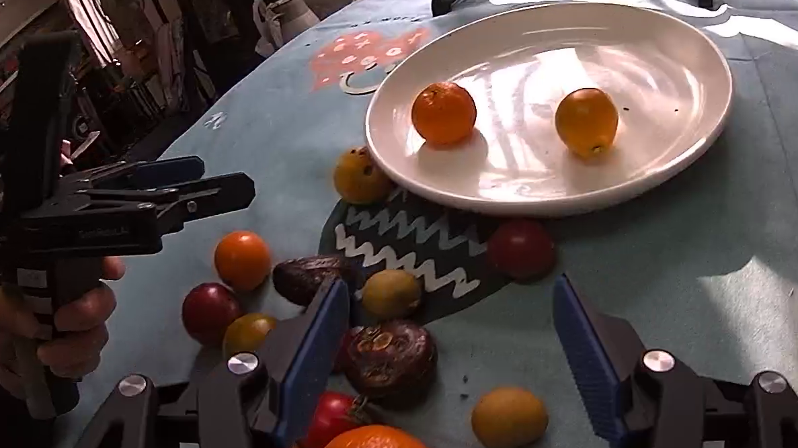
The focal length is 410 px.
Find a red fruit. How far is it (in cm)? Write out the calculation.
Position in the image: (520, 248)
Endpoints: (487, 250), (554, 250)
Size in pixels = 554 - 487 = 67 px
True size ~ 3.2 cm
Depth = focal length * true size / size in pixels = 410 * 3.2 / 67 = 19.6 cm
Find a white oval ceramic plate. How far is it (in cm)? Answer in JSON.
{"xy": [665, 78], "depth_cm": 26.9}
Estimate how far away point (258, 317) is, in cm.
17.9
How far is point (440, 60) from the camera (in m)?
0.355
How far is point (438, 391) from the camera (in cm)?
16.2
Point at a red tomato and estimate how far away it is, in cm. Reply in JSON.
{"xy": [341, 412], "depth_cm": 13.9}
